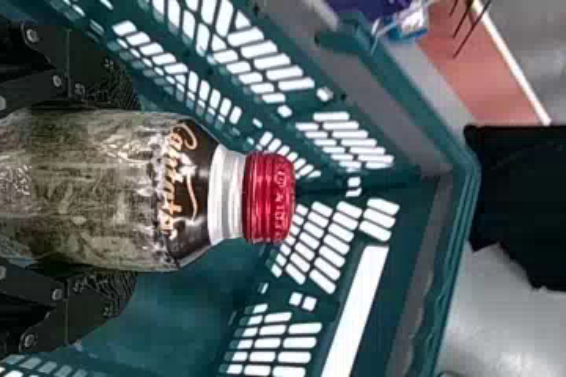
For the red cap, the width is 2 centimeters.
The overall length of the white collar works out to 4 centimeters.
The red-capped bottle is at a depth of 14 centimeters.
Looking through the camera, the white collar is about 15 centimeters away.
